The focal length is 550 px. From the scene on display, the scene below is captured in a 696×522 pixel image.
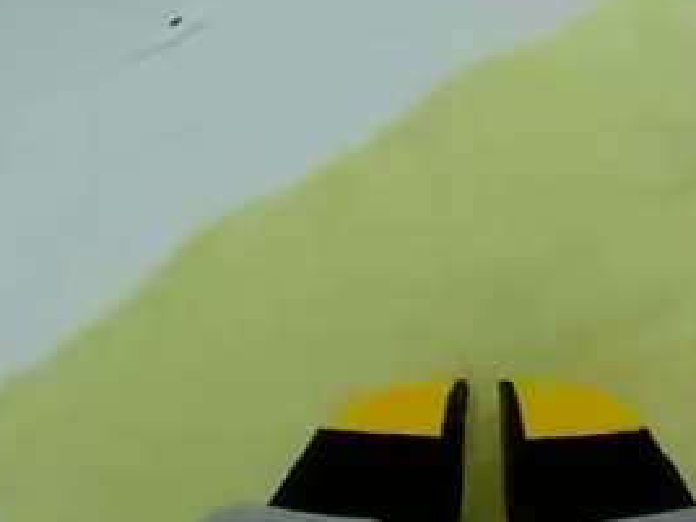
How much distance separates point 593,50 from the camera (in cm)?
19.7

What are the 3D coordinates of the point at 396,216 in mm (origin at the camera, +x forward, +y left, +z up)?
(169, -15, 14)

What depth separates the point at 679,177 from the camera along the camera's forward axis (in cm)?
14.9

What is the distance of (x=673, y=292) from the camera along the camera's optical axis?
0.425ft

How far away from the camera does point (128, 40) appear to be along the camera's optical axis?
313 mm

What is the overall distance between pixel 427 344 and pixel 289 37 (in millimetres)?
187

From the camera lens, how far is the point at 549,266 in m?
0.145

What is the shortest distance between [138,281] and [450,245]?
10.6 cm

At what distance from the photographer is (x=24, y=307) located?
189 mm

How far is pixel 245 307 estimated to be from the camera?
16.1cm

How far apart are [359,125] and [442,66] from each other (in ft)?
0.154

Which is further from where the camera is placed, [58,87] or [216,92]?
[58,87]

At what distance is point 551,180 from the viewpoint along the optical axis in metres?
0.162

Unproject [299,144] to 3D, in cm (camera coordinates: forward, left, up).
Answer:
(20.7, 1.9, 4.3)

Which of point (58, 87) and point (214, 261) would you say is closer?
point (214, 261)

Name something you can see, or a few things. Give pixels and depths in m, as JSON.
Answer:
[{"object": "pale yellow garment", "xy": [629, 263], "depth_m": 0.138}]

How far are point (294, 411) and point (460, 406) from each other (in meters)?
0.045

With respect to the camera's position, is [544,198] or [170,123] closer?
[544,198]
